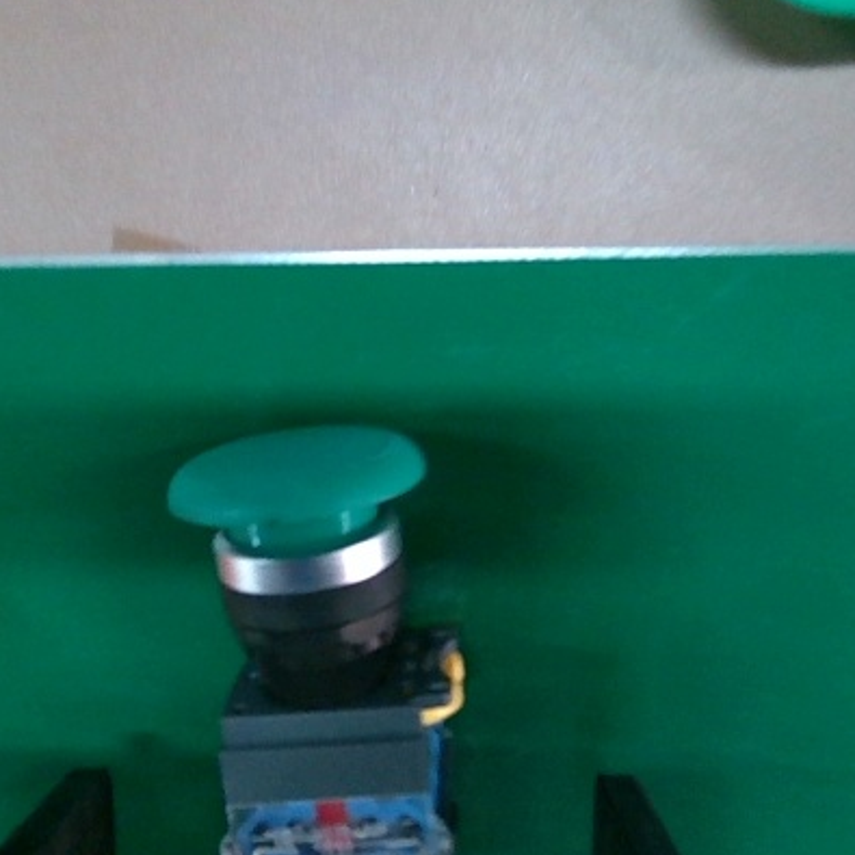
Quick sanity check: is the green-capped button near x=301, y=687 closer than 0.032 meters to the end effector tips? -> no
